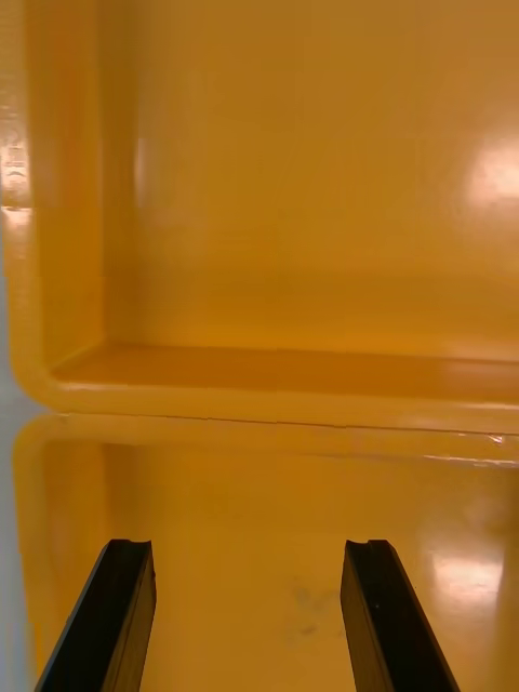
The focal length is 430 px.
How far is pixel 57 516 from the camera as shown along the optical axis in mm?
223

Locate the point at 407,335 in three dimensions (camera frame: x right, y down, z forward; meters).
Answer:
(0.092, -0.006, 0.249)

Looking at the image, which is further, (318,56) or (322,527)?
(322,527)

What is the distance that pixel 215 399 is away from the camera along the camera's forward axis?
0.644 ft

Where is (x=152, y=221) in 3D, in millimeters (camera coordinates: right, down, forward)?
(-56, -71, 243)

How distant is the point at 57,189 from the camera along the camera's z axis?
20.3 centimetres

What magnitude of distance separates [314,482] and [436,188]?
187 mm

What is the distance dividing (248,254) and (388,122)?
10.3 cm

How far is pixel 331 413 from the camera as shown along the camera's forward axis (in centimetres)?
19.4

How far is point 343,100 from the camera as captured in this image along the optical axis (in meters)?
0.226

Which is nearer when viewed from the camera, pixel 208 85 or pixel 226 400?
pixel 226 400

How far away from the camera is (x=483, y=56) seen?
0.219 m

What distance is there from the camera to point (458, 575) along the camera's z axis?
0.279 meters

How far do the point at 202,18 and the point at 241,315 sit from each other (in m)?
0.158

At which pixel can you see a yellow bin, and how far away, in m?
(261, 486), 0.273 m

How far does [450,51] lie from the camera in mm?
219

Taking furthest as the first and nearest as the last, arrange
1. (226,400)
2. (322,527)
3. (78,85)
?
(322,527) > (78,85) > (226,400)

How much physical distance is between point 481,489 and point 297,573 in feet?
0.429
